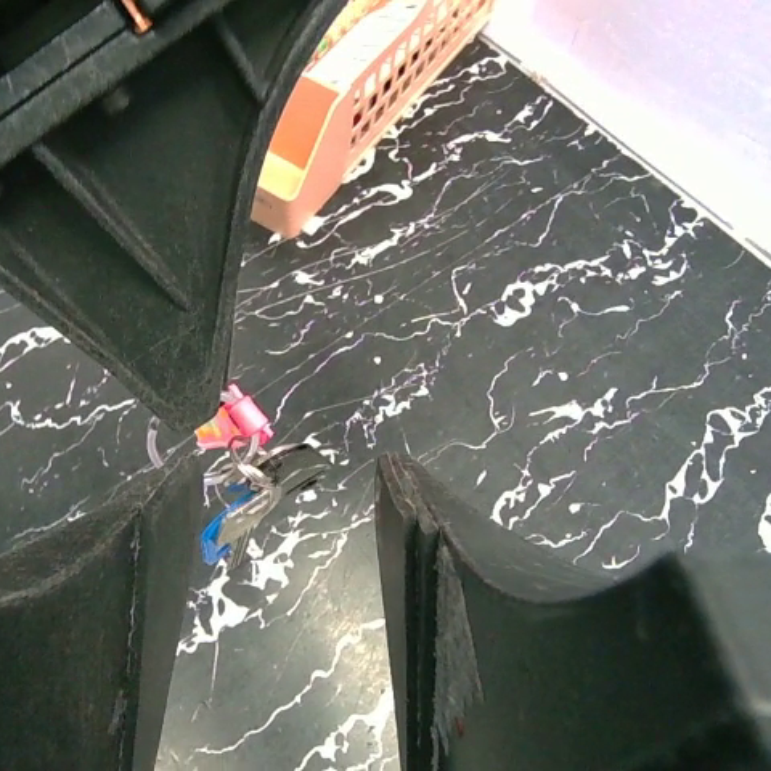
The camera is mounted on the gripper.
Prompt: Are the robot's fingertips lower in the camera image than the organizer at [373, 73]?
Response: Yes

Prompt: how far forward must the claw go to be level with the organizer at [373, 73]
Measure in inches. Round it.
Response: Approx. 14 inches

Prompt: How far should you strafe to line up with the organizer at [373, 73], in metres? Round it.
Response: 0.05 metres to the right

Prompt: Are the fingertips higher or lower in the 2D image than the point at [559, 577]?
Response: Higher

